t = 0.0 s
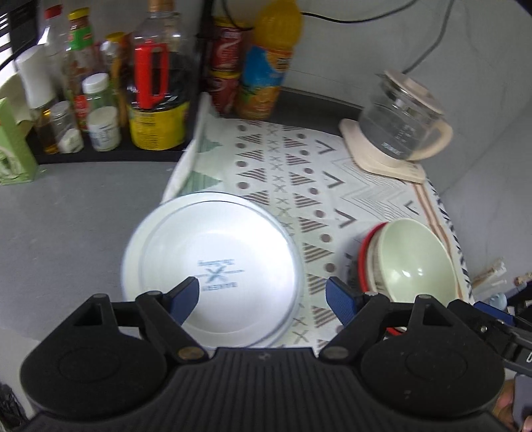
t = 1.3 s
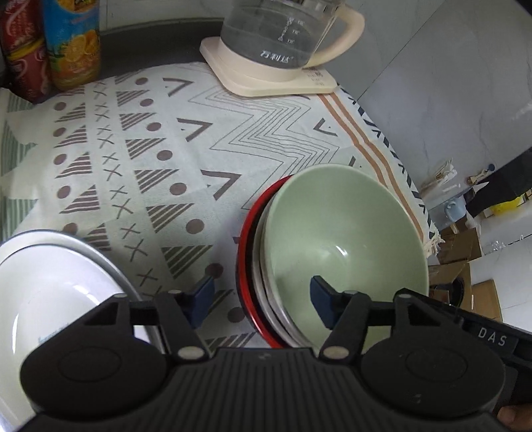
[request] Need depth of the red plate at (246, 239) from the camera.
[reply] 16.0 centimeters.
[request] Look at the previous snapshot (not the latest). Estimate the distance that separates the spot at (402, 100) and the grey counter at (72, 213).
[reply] 57.9 centimeters.
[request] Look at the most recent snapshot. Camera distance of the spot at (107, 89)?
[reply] 24.9 centimeters.
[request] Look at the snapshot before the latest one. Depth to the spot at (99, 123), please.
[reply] 30.1 centimeters.
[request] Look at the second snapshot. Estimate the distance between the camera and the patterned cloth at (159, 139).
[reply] 25.3 centimeters.
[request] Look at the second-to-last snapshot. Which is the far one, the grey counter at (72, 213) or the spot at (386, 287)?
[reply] The grey counter at (72, 213).
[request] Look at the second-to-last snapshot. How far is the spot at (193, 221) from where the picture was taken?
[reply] 30.0 centimeters.
